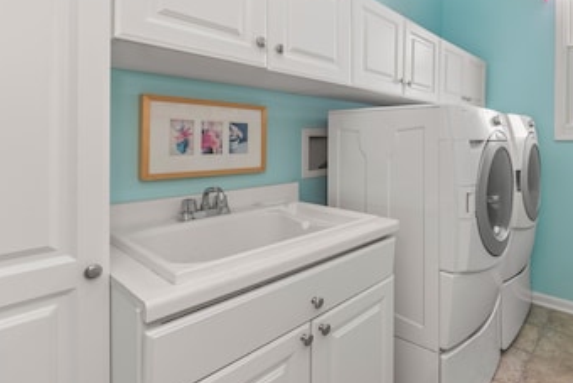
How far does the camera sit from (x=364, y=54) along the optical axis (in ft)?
5.29

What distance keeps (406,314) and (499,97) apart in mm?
1953

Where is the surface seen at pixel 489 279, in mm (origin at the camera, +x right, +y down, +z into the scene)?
(1014, 429, 1671)

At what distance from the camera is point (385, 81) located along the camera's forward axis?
5.66 feet

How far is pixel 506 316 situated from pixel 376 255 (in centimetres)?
127

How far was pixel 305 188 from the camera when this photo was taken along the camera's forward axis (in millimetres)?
2039

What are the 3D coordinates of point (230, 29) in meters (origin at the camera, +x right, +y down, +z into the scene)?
(-0.16, -0.52, 1.17)

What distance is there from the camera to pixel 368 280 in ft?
4.45

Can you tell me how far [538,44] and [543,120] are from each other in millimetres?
577

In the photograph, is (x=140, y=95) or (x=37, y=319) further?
(x=140, y=95)

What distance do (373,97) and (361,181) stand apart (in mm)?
491

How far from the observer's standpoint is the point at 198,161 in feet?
5.37

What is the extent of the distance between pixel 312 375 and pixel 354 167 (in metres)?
0.93

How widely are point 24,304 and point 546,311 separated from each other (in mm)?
2950

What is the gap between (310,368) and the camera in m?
1.20

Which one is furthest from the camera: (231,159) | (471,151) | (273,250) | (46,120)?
(231,159)

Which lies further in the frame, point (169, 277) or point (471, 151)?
point (471, 151)

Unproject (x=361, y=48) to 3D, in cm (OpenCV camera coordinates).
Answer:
(36, -67, 159)

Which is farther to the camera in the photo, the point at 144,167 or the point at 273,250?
the point at 144,167

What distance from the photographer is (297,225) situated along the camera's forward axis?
1637 millimetres

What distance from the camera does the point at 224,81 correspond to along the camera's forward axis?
163 cm

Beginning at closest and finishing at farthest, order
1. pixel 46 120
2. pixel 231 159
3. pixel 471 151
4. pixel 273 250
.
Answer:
1. pixel 46 120
2. pixel 273 250
3. pixel 471 151
4. pixel 231 159

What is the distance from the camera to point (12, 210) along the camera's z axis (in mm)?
892
